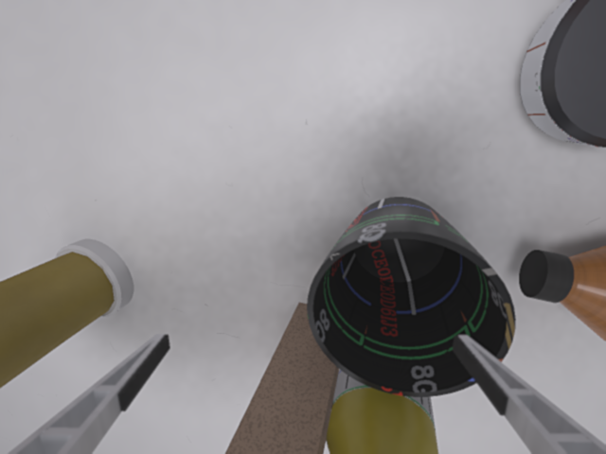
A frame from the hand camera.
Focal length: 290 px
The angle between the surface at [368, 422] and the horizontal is 60°.
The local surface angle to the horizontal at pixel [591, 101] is 0°.
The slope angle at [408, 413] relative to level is 90°.
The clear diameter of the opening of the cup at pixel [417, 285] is 9 cm.
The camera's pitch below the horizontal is 64°.
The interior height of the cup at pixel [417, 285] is 10 cm.
